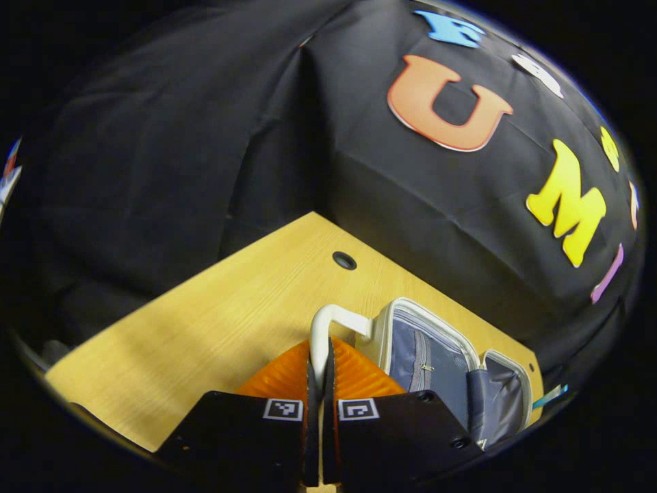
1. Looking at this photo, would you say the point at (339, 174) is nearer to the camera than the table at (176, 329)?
Nope
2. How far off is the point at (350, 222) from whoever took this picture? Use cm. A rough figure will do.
Roughly 50 centimeters
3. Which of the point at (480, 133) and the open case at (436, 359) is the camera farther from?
The point at (480, 133)
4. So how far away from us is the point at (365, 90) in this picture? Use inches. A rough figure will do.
Roughly 14 inches
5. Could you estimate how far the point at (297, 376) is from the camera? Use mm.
Roughly 88 millimeters
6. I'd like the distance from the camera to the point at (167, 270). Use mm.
Roughly 478 millimeters
